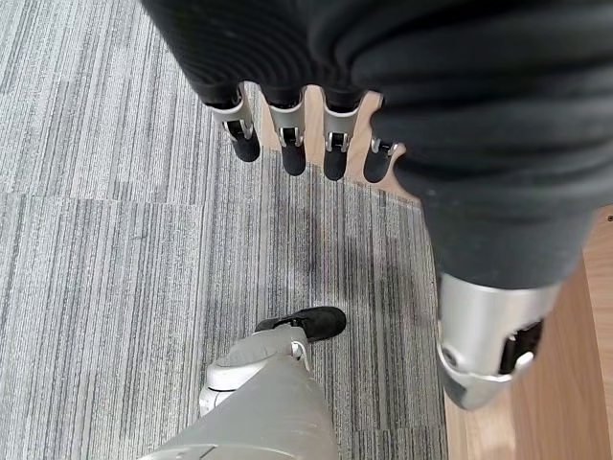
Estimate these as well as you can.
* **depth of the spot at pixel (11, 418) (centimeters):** 49.4
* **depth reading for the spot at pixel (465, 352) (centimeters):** 7.8
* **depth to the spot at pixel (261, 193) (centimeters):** 64.5
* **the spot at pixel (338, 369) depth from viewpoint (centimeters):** 59.9
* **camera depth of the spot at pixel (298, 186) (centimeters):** 66.2
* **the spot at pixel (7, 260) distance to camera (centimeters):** 54.0
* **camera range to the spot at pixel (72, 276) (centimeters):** 55.3
